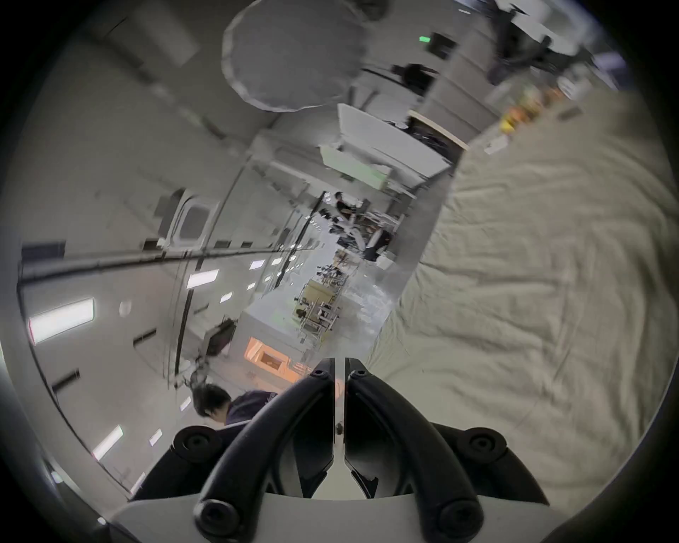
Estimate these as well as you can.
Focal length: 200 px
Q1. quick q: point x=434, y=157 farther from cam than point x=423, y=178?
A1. no

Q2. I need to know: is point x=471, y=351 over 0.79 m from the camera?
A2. no

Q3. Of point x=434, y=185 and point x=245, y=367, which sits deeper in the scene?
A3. point x=245, y=367

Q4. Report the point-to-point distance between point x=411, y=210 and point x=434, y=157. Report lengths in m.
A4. 0.94 m

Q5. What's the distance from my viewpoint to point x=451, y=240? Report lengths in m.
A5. 0.64 m

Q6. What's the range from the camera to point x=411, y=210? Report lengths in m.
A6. 3.01 m

